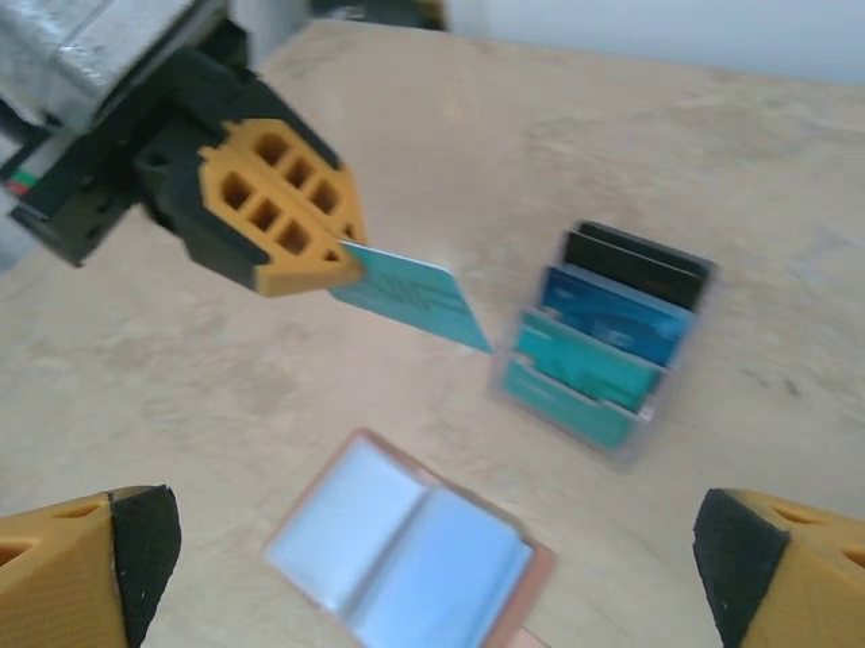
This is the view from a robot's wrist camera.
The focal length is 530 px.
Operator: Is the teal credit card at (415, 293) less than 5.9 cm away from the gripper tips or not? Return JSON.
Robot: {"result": false}
